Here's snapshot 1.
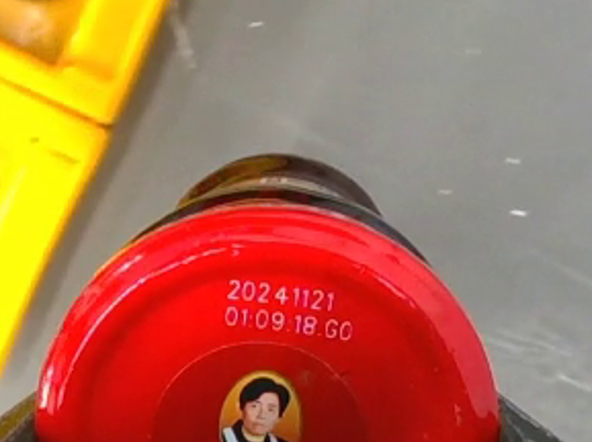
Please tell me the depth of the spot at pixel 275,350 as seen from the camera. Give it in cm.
10.8
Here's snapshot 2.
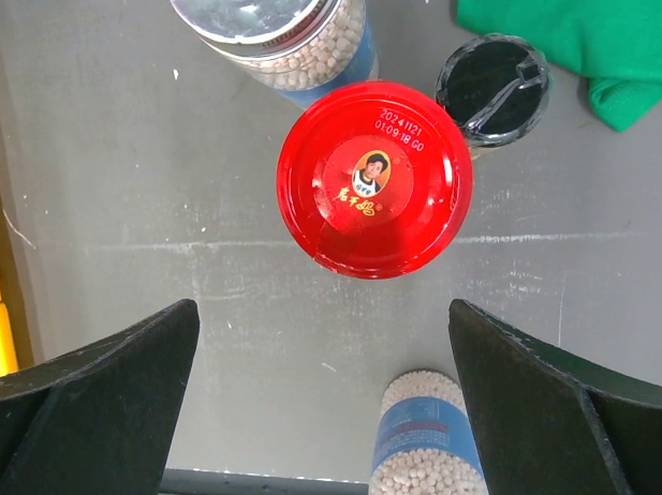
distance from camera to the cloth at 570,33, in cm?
22.4
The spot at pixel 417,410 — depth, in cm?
23.4
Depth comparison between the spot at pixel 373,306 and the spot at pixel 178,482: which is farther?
spot at pixel 178,482
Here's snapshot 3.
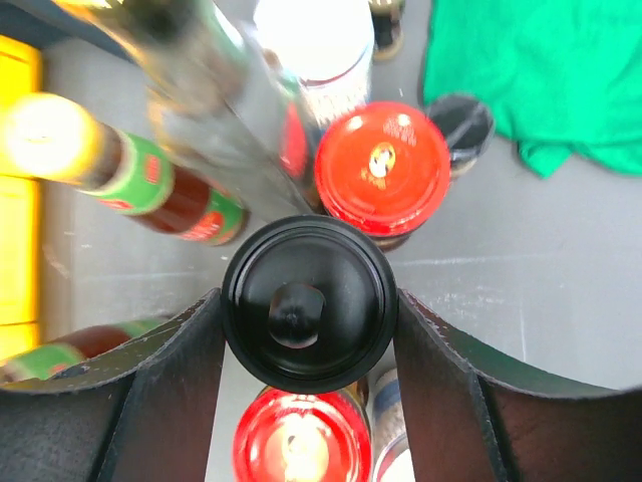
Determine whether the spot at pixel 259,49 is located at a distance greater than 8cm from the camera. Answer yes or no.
Yes.
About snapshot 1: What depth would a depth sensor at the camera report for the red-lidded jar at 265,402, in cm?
10.9
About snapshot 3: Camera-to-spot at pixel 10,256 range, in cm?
31.4
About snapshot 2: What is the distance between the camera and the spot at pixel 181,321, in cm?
13.4
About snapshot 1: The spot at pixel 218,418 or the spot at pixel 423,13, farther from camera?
spot at pixel 423,13
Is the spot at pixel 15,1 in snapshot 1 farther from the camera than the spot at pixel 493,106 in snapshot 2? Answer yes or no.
Yes.
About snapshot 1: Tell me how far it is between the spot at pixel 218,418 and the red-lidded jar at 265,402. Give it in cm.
0.7
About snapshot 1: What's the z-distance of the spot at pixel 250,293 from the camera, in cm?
10.8
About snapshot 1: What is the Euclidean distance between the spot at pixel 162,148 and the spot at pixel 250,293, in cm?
23.7
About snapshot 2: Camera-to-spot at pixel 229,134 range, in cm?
28.4
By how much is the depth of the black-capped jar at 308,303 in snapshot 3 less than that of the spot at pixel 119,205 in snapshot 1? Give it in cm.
21.7
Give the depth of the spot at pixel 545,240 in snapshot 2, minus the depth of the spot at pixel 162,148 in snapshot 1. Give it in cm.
-7.8
